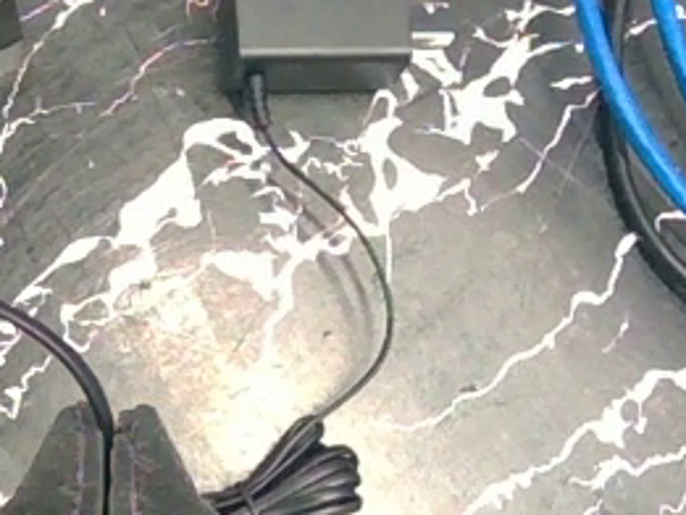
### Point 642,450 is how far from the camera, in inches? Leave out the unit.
13.3

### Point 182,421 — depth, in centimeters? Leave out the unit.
30.9

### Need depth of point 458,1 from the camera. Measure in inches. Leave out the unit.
14.0

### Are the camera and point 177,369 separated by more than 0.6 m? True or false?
false

